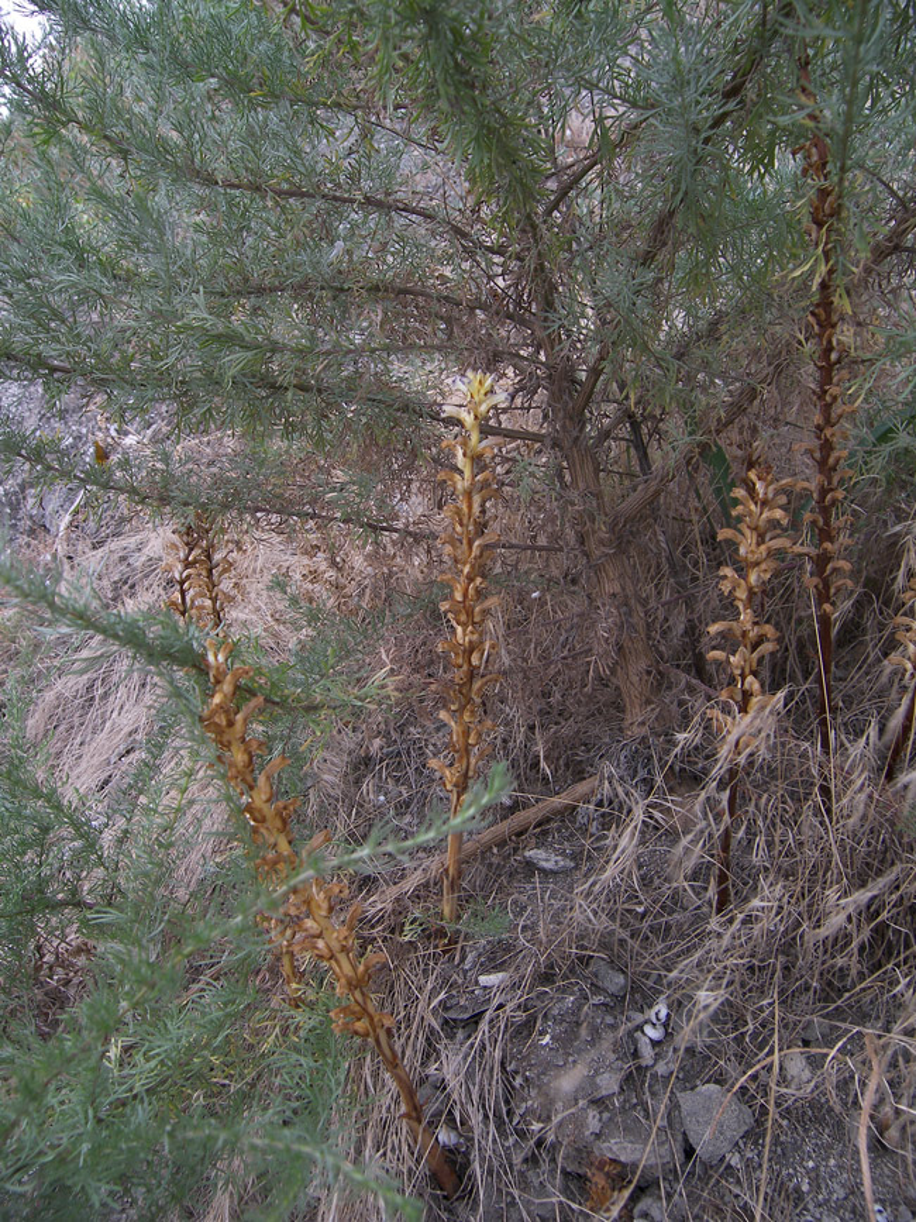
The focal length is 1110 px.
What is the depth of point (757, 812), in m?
0.904
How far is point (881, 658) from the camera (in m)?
0.996
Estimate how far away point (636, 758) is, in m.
1.005
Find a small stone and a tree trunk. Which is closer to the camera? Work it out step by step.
Small stone: pixel (713, 1121), depth: about 75.0 cm
Tree trunk: pixel (605, 564), depth: about 100.1 cm
Compare the depths: 75.0 < 100.1
Answer: small stone
